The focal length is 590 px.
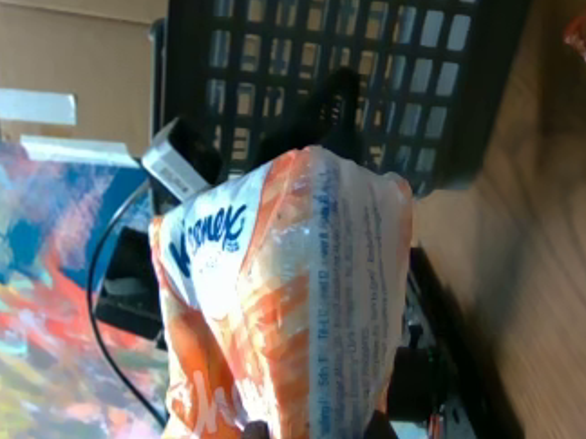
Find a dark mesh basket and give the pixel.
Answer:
(346, 38)

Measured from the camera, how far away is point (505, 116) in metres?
0.477

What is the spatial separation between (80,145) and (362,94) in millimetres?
646

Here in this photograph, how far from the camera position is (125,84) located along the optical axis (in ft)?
3.060

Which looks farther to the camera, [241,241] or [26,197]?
[26,197]

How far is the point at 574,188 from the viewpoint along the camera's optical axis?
365 millimetres

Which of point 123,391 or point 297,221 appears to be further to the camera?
point 123,391

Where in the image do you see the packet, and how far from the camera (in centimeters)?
[272,291], 8.4 centimeters

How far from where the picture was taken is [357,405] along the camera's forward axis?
0.079 m

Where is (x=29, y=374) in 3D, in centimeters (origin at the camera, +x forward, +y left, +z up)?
(118.8, 53.6, -31.8)

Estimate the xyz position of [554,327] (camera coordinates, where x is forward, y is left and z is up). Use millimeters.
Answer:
(367, -167, -69)

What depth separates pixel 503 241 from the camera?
1.484 feet

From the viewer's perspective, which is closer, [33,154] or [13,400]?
[33,154]

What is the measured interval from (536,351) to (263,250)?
35.4cm

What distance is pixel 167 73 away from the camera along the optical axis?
431 mm

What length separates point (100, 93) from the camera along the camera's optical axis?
940mm

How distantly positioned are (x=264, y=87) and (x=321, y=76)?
0.044m

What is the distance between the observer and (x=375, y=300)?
0.279ft

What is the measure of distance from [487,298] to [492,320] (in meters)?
0.022
